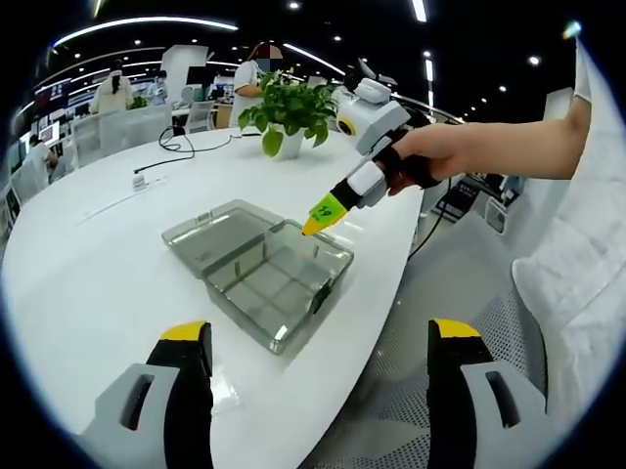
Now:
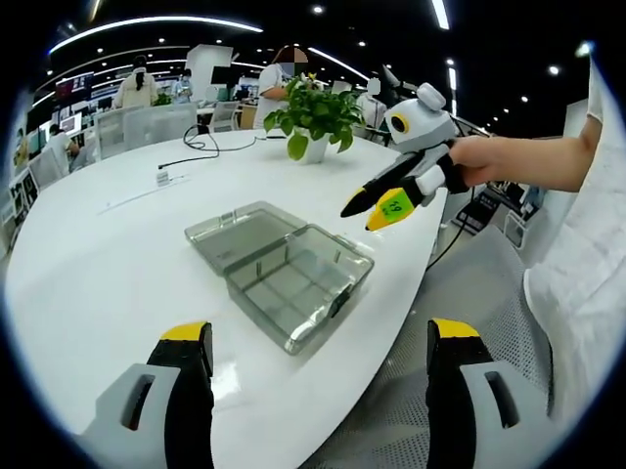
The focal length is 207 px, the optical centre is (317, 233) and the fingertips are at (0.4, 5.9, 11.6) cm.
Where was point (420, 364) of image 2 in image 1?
[410, 355]
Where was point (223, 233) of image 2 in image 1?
[201, 234]
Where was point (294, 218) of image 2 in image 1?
[271, 214]
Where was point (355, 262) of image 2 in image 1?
[335, 256]
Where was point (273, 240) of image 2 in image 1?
[250, 238]
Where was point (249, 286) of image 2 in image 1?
[229, 287]
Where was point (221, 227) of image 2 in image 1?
[198, 229]
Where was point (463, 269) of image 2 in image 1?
[446, 256]
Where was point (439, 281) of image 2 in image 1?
[422, 269]
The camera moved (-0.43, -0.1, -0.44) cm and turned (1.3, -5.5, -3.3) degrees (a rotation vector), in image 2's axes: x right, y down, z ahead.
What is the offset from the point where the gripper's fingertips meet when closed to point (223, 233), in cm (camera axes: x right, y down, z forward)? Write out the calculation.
In image 1: (201, 234)
Lens distortion: too large to triangulate
Estimated depth ≈ 29.3 cm
Right of the camera ≈ -14.4 cm
Down from the camera ≈ -0.1 cm
From the fingertips = (right, down, depth) - fingertips = (-14.4, -0.1, 29.3) - (0.4, 5.9, 11.6) = (-14.8, -6.0, 17.7) cm
Between the fingers? no
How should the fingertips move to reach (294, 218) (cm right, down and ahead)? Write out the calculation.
In image 1: (271, 214)
Lens distortion: small
Corrected for the turn = (271, 214) rotated by (-1.3, 5.5, 3.3) degrees = (293, 217)
Shift in x = 293 - 294 = -1 px, too small to triangulate
Estimated depth ≈ 34.0 cm
Right of the camera = (x - centre x) · depth / focal length = (294 - 317) · 34.0 / 207 = -3.8 cm
Down from the camera = (y - centre y) · depth / focal length = (218 - 233) · 34.0 / 207 = -2.5 cm
From the fingertips = (right, down, depth) - fingertips = (-3.8, -2.5, 34.0) - (0.4, 5.9, 11.6) = (-4.2, -8.4, 22.4) cm
Between the fingers? no
